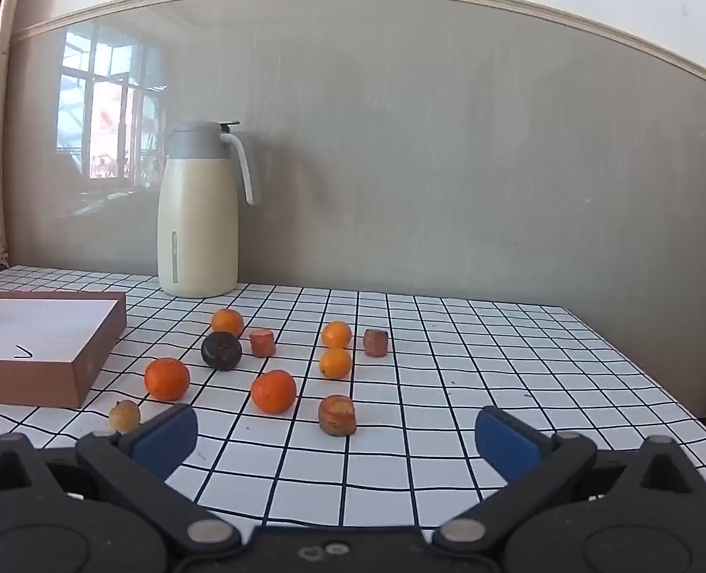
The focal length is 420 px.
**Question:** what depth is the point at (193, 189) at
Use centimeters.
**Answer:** 59.5 cm

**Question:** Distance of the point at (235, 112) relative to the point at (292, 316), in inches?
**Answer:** 15.1 in

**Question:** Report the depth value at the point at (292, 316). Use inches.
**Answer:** 23.4 in

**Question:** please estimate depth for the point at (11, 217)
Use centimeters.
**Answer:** 75.4 cm

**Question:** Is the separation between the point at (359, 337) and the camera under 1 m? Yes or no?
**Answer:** Yes

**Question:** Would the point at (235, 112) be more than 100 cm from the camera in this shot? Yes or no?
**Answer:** No

